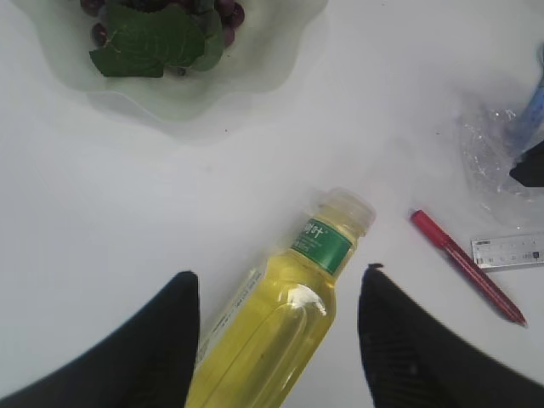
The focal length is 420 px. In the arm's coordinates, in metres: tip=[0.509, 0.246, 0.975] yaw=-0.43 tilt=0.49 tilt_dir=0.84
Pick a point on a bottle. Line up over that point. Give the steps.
Bottle: at (261, 343)
Where the gripper would land: (233, 257)
Gap right in the image ≈ 0.016 m
Gap up in the image ≈ -0.053 m
Image right, in the arm's axes = (cos(yaw), sin(yaw)) = (cos(-0.43), sin(-0.43)) = (0.909, -0.417)
Image up, in the arm's axes = (-sin(yaw), cos(yaw)) = (0.417, 0.909)
Move = gap right × image right + gap up × image up = 0.016 × (0.909, -0.417) + (-0.053) × (0.417, 0.909) = (-0.008, -0.055) m
New position = tip + move = (0.509, 0.246) + (-0.008, -0.055) = (0.501, 0.191) m
Distance to move = √((-0.008)² + (-0.055)²) = 0.056 m
Lined up already (within 0.02 m)? 0.056 ≥ 0.02, so no
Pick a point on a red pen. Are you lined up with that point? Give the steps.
Red pen: at (420, 218)
Where the gripper would land: (233, 257)
Gap right in the image ≈ 0.154 m
Gap up in the image ≈ 0.032 m
Image right, in the arm's axes = (cos(yaw), sin(yaw)) = (cos(-0.43), sin(-0.43)) = (0.909, -0.417)
Image up, in the arm's axes = (-sin(yaw), cos(yaw)) = (0.417, 0.909)
Move = gap right × image right + gap up × image up = 0.154 × (0.909, -0.417) + 0.032 × (0.417, 0.909) = (0.153, -0.035) m
New position = tip + move = (0.509, 0.246) + (0.153, -0.035) = (0.662, 0.211) m
Distance to move = √(0.153² + (-0.035)²) = 0.157 m
Lined up (within 0.02 m)? 0.157 ≥ 0.02, so no
